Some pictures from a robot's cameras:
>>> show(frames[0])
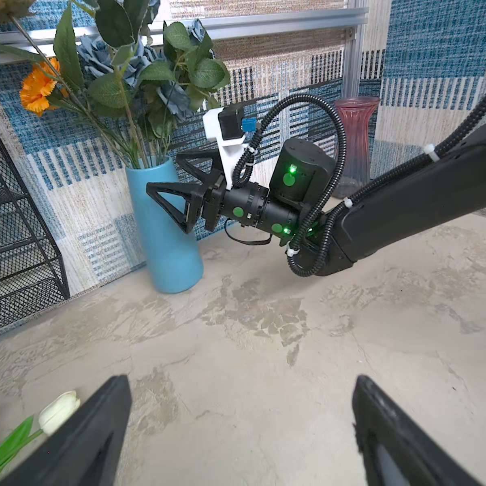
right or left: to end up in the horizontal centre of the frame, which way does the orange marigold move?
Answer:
Right.
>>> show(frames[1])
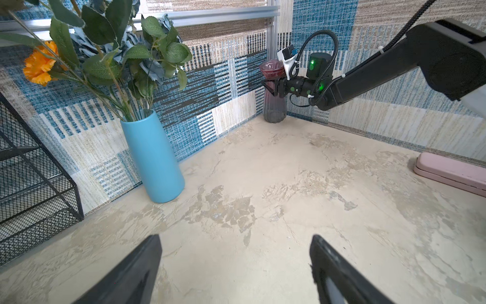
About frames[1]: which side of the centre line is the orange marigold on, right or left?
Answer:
Left.
